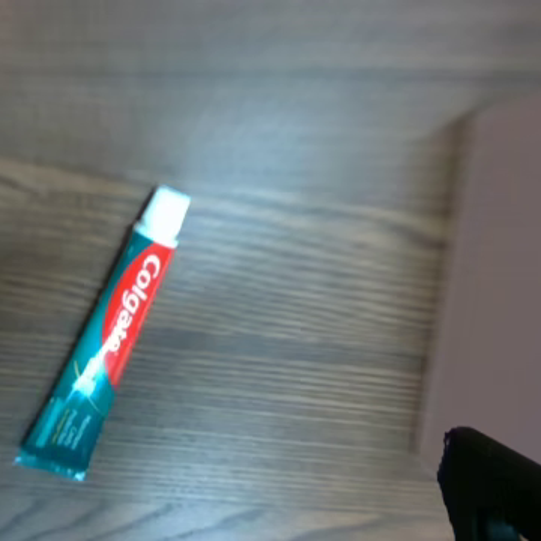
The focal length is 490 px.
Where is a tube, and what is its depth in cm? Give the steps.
Location: (59, 444)
Edges: (48, 471), (161, 187)
Size in pixels = √((161 − 48)² + (471 − 187)²) = 306 px
Real size ≈ 14.2 cm
Distance = focal length × real size ÷ size in pixels = 490 × 14.2 ÷ 306 = 22.7 cm
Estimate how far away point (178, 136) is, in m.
0.23
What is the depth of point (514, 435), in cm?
19.5
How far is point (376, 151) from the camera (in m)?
0.24
